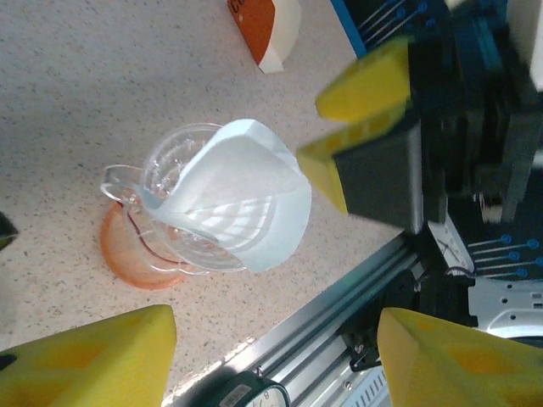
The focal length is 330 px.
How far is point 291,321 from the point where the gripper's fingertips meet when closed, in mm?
351

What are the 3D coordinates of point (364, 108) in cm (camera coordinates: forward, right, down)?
(20.6, 5.8, -5.9)

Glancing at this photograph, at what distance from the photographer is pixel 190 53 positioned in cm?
45.0

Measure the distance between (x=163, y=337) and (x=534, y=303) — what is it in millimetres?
413

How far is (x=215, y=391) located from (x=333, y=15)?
71.0cm

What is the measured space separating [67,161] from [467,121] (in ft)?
1.134

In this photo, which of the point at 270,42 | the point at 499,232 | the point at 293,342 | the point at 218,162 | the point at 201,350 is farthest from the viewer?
the point at 499,232

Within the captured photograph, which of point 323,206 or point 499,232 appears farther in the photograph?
point 499,232

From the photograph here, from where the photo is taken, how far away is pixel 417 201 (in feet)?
0.474

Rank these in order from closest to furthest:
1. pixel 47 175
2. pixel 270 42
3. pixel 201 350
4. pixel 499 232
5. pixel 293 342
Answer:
pixel 47 175, pixel 201 350, pixel 293 342, pixel 270 42, pixel 499 232

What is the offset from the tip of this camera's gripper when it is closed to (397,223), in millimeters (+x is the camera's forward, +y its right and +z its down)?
(63, 58, -25)

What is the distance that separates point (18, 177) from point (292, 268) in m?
0.319

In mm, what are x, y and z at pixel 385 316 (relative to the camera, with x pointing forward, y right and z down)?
(88, 30, 30)

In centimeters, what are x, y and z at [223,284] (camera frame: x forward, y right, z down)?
(38.5, -5.6, 9.5)

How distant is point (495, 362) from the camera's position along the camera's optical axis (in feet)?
0.216

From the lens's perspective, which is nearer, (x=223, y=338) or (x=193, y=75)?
(x=223, y=338)

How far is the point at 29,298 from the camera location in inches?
11.07

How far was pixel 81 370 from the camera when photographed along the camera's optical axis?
6.0cm

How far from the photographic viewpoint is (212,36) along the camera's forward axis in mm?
482

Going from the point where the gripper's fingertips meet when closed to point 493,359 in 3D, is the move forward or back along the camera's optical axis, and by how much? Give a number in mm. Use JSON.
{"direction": "back", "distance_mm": 27}

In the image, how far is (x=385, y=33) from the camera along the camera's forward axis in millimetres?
701

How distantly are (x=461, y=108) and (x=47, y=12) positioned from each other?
0.431 meters

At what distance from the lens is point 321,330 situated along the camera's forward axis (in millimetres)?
446

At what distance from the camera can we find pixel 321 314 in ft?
1.487

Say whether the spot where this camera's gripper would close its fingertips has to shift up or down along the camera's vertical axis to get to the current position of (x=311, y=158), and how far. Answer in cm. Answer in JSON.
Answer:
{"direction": "up", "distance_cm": 5.5}

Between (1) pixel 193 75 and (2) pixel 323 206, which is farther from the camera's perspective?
(2) pixel 323 206

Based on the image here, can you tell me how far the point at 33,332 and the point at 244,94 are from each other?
378mm
